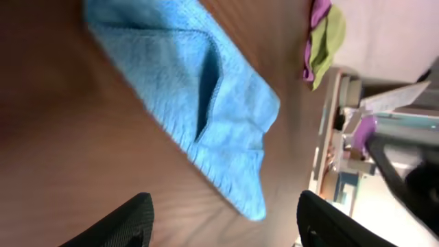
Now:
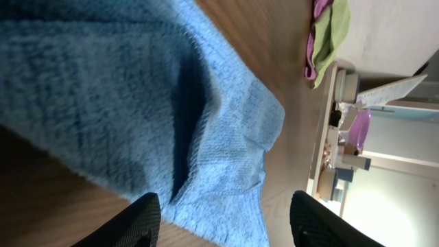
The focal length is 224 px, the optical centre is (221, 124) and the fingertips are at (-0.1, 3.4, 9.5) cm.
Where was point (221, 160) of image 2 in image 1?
[228, 122]
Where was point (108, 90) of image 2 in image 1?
[168, 64]
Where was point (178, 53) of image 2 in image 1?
[202, 48]
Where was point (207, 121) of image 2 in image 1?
[218, 92]
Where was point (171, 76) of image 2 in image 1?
[198, 62]
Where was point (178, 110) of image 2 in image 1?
[201, 84]
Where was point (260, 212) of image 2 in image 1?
[259, 183]
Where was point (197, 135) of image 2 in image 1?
[212, 100]
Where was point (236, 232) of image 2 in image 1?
[239, 189]
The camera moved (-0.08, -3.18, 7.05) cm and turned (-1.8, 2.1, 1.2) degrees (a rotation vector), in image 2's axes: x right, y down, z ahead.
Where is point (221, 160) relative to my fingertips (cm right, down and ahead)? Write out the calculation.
Match in image 1: (228, 122)
Lens distortion: small
With the camera's turn undone = (228, 122) rotated by (1.8, -2.1, -1.2) degrees = (220, 115)
Disparity in y = 115 - 160 = -45 px
Pixels from centre = 115 - 124 = -9 px
Depth = (focal length · move down - pixels from centre · move ahead) / disparity = (224 · (-3.18) - (-9) · 7.05) / (-45) = (-712.32 - (-63.45)) / (-45) = -648.87 / (-45) = 14.4 cm
Right of the camera = (x - centre x) · depth / focal length = (221 - 221) · 14.4 / 224 = 0.0 cm
Down from the camera = (y - centre y) · depth / focal length = (160 - 124) · 14.4 / 224 = 2.3 cm
From the fingertips = (right, down, depth) - fingertips = (0.0, 2.3, 14.4) - (-0.1, 3.4, 9.5) = (0.1, -1.1, 4.9) cm
Between the fingers? no
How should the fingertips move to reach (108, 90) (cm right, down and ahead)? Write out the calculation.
Match in image 1: (168, 64)
Lens distortion: small
With the camera's turn undone = (168, 64) rotated by (1.8, -2.1, -1.2) degrees = (157, 57)
Disparity in x = 157 - 108 = 49 px
Pixels from centre = 157 - 221 = -64 px
Depth = (focal length · move right - pixels from centre · move ahead) / disparity = (224 · (-0.08) - (-64) · 7.05) / 49 = (-17.92 - (-451.2)) / 49 = 433.28 / 49 = 8.8 cm
Right of the camera = (x - centre x) · depth / focal length = (108 - 221) · 8.8 / 224 = -4.4 cm
Down from the camera = (y - centre y) · depth / focal length = (90 - 124) · 8.8 / 224 = -1.3 cm
From the fingertips = (right, down, depth) - fingertips = (-4.4, -1.3, 8.8) - (-0.1, 3.4, 9.5) = (-4.3, -4.7, -0.7) cm
Between the fingers? no
